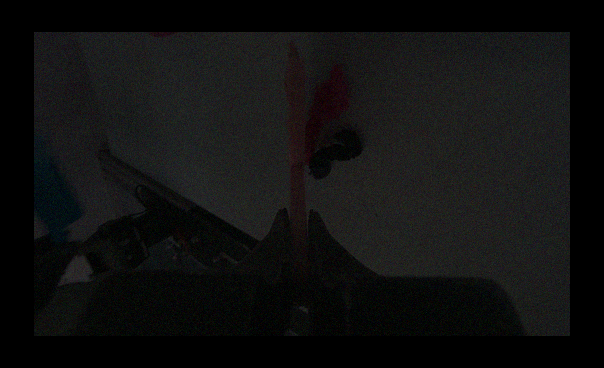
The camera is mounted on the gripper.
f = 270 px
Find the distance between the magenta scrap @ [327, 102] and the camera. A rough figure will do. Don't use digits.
Two hundred fifty millimetres
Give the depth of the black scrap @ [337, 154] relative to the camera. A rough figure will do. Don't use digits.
Two hundred sixty-four millimetres
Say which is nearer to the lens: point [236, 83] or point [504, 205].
Point [504, 205]
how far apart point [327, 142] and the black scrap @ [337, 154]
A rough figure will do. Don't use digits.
Twenty-three millimetres
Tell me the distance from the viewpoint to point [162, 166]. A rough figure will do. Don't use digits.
Five hundred five millimetres
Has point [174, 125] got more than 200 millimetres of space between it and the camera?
Yes
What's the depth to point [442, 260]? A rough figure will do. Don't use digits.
Two hundred fifty-seven millimetres
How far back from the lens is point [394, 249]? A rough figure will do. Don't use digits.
Two hundred eighty-three millimetres
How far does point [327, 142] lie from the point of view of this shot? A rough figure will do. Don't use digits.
Two hundred eighty-one millimetres
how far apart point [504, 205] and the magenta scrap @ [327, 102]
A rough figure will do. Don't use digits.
One hundred sixty-eight millimetres
